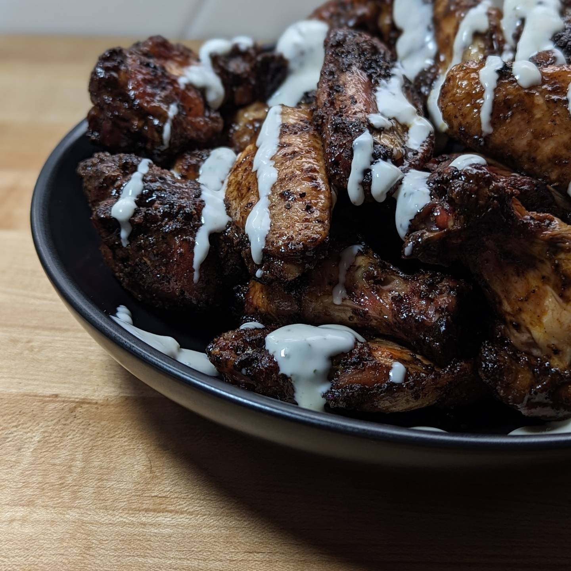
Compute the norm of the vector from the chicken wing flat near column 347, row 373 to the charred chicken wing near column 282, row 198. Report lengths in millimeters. 62 millimeters
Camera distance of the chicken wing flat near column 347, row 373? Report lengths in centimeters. 31.5 centimeters
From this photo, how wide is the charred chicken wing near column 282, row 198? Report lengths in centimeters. 3.5 centimeters
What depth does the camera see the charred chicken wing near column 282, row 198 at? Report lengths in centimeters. 32.7 centimeters
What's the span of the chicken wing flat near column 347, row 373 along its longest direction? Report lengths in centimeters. 8.5 centimeters
